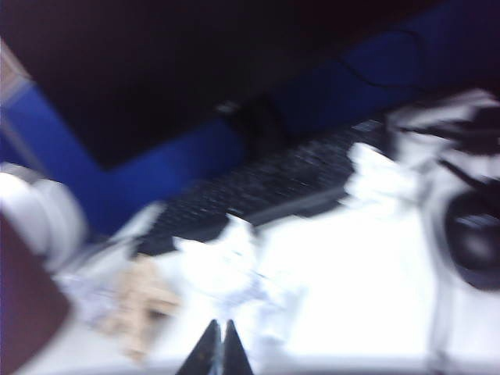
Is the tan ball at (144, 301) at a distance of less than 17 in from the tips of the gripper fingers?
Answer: yep
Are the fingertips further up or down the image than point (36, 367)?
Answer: In the image, the fingertips appear further up.
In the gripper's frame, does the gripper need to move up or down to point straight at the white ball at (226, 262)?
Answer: It's down.
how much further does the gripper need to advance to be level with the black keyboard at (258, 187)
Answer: I'd say 37.2 cm.
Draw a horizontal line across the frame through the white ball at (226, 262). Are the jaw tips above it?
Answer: Nope.
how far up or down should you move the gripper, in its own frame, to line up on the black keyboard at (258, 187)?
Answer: Move the gripper 18.7 cm down.
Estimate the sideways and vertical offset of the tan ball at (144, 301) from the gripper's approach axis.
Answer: Go 11.0 cm left and 21.6 cm down.
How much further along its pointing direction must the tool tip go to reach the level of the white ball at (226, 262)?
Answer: 17.3 cm ahead.
